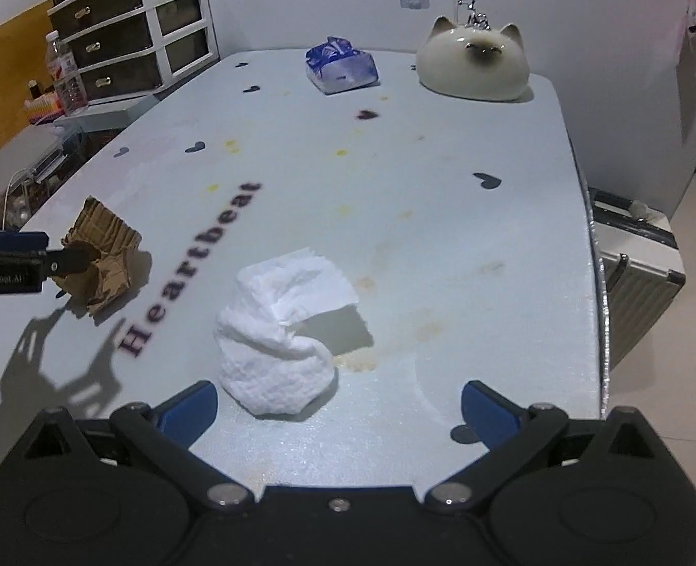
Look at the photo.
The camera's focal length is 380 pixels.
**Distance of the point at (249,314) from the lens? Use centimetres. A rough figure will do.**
approx. 24 centimetres

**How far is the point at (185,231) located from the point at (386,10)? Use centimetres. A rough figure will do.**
approx. 59 centimetres

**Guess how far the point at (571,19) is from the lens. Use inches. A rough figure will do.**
approx. 19 inches

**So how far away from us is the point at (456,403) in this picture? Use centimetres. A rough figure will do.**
approx. 23 centimetres

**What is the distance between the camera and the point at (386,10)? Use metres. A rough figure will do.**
approx. 0.60 metres

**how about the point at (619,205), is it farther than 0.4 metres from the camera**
yes

